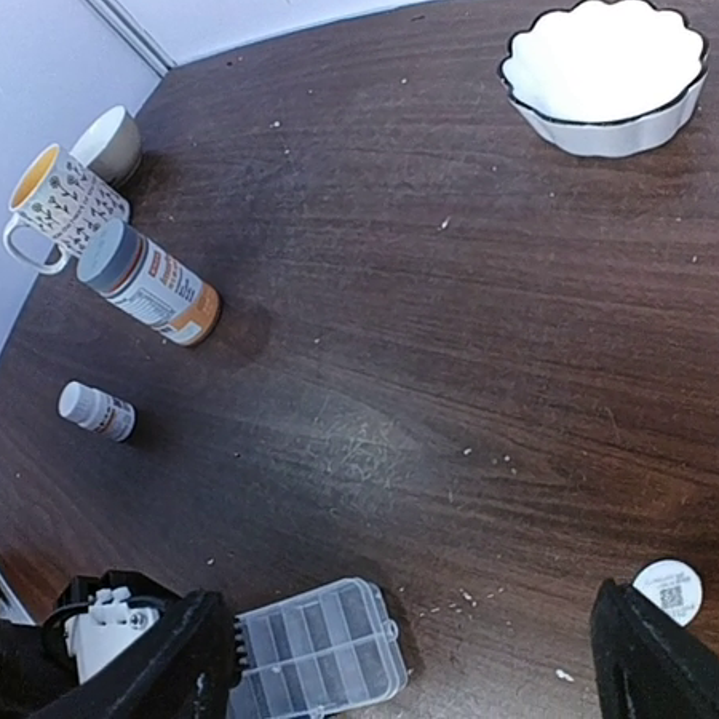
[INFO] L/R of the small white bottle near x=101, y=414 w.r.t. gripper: left
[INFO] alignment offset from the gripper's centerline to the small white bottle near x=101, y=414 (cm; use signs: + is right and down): [-23.6, 12.1]
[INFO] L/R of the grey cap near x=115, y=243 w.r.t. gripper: left
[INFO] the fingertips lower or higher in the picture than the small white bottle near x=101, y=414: lower
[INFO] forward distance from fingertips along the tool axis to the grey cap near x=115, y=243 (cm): 25.4
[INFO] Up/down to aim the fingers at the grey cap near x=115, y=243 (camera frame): up
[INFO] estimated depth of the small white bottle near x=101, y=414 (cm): 37.3
